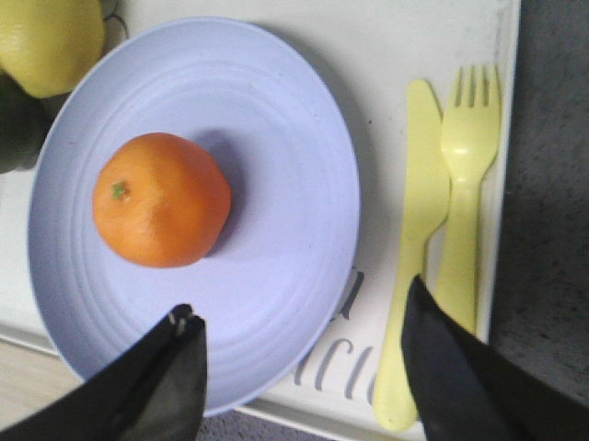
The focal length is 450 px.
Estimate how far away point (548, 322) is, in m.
0.20
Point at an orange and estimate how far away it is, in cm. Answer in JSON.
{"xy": [162, 192], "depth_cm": 21.6}
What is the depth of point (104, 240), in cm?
23.8
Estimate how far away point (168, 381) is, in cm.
8.9
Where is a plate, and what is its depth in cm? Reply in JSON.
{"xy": [215, 82], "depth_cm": 28.8}
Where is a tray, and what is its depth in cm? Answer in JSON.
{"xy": [366, 48], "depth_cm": 25.2}
